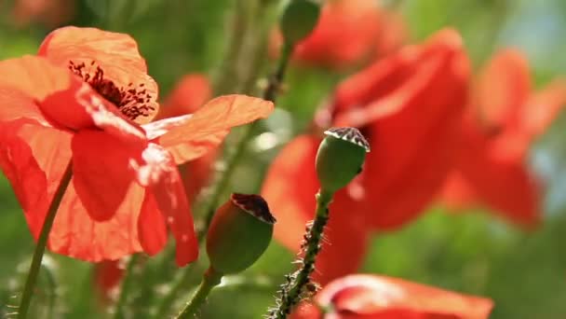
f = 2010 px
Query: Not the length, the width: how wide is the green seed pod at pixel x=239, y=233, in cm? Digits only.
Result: 1.0
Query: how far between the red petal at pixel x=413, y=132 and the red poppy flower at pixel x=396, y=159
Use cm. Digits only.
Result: 1.4
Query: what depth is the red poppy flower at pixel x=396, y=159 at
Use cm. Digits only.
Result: 52.5
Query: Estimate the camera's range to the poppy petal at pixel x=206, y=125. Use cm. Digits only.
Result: 34.2
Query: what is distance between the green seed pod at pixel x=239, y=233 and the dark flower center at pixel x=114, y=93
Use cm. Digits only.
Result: 4.1
